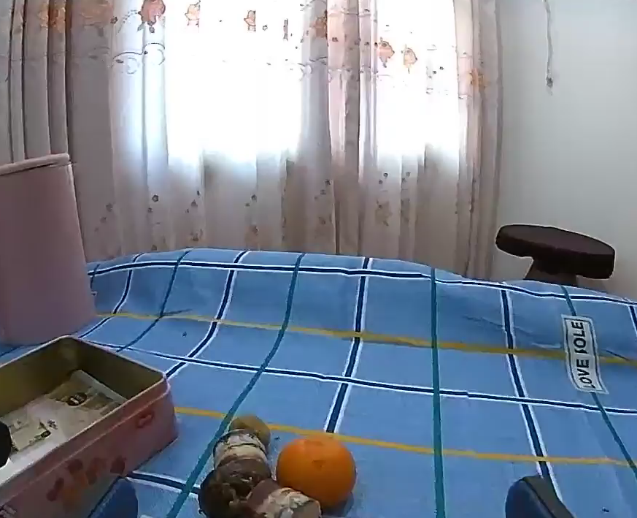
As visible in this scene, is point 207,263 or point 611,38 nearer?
point 207,263

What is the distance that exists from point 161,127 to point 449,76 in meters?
1.505

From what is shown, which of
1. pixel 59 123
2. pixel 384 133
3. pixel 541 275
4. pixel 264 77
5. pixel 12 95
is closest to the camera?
pixel 12 95

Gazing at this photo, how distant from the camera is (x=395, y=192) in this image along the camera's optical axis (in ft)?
6.190

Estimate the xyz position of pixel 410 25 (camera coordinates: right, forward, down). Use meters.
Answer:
(0.398, 1.789, -1.066)

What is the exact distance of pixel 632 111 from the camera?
188.9cm

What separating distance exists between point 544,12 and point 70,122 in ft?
8.136

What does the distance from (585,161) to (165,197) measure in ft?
7.038

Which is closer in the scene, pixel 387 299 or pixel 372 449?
pixel 372 449

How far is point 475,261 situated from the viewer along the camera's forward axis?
95.88 inches

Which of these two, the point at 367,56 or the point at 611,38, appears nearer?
the point at 367,56

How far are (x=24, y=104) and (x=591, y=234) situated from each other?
255.3 centimetres

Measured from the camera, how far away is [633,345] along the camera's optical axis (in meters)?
0.380

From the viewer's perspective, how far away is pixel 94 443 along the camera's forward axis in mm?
229

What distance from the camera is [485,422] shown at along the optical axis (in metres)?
0.310

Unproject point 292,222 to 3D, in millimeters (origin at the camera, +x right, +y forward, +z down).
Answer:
(-89, 1574, -129)

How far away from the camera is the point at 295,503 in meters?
0.198

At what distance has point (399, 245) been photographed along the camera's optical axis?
78.37 inches

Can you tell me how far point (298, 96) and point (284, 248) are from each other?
1.767ft

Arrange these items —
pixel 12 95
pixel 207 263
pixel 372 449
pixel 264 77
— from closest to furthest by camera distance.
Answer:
pixel 372 449 → pixel 207 263 → pixel 12 95 → pixel 264 77

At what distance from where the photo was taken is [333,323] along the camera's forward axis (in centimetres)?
46.2

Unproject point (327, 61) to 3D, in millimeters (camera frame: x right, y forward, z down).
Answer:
(29, 1428, -678)

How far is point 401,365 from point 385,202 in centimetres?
151.0
